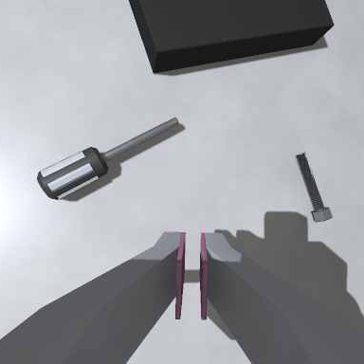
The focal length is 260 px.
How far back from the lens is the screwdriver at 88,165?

About 7.3 in

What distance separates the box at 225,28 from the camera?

About 8.5 in

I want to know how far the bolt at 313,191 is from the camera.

About 9.3 in

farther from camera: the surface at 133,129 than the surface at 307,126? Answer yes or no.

No

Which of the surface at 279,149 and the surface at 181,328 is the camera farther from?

The surface at 279,149

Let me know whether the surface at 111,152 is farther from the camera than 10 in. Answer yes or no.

No

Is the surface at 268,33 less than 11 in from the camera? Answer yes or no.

Yes

